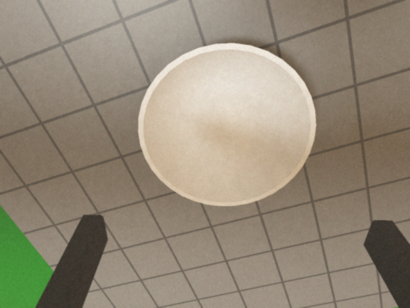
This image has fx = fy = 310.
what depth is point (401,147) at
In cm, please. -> 21.7 cm
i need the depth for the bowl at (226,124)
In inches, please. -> 8.2 in
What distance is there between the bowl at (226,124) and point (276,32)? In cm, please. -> 6.3 cm
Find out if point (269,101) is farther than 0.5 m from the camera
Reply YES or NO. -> NO
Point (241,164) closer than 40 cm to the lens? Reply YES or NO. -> YES
